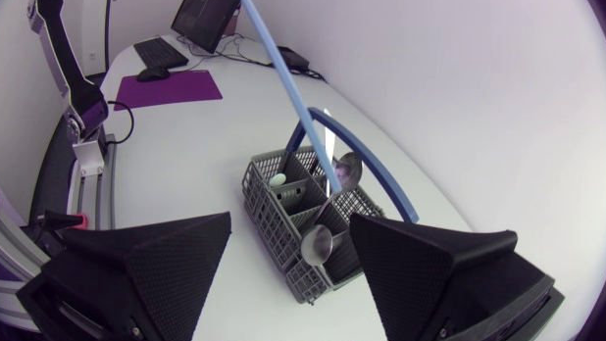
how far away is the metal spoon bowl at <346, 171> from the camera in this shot Somewhere near 30.0 centimetres.
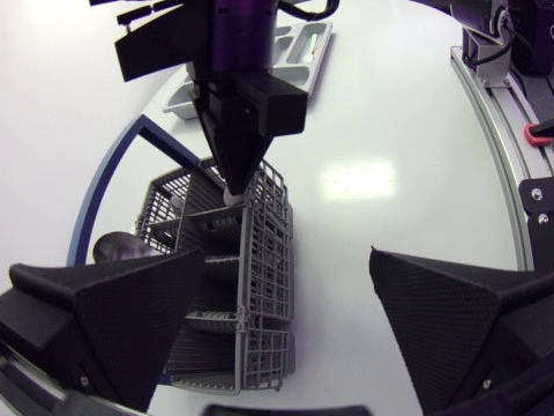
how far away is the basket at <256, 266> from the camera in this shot Somewhere near 21.7 centimetres.
